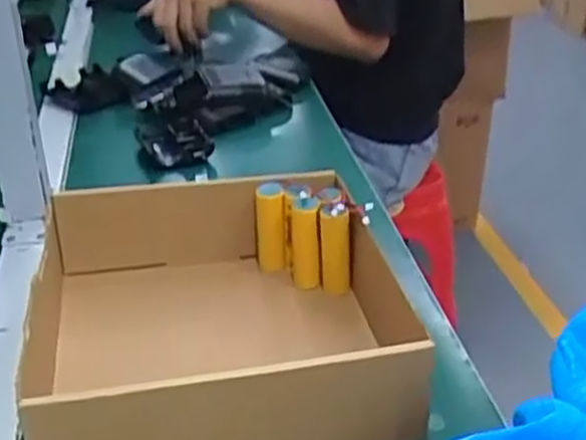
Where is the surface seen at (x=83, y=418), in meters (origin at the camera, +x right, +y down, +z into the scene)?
(-0.107, 0.102, 0.406)

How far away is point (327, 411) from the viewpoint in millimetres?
436

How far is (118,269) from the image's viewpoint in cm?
63.3

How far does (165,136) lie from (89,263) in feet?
0.956

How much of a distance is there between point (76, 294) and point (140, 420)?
247mm

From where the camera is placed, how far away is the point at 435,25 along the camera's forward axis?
119.4 centimetres

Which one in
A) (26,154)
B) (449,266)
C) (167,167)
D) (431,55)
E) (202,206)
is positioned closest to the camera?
(202,206)

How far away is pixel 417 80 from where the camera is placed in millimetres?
1212

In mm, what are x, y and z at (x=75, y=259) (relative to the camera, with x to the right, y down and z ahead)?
(-171, 31, 620)

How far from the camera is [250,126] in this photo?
90.5cm

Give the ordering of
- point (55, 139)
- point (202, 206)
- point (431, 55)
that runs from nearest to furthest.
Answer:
point (202, 206), point (55, 139), point (431, 55)

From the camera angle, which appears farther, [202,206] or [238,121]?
[238,121]

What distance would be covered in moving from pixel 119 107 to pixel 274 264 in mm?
405

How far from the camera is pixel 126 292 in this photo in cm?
64.2

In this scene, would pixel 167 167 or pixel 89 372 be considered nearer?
pixel 89 372

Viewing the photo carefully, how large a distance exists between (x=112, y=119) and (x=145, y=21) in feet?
1.004

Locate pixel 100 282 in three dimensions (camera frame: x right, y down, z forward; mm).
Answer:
(-155, 51, 636)

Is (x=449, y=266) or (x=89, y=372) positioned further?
(x=449, y=266)

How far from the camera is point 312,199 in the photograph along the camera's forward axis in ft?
1.940

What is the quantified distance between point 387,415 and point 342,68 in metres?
0.761

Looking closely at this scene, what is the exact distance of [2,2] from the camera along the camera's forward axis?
24.86 inches

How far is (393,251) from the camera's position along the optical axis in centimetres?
57.6

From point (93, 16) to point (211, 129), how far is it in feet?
1.877
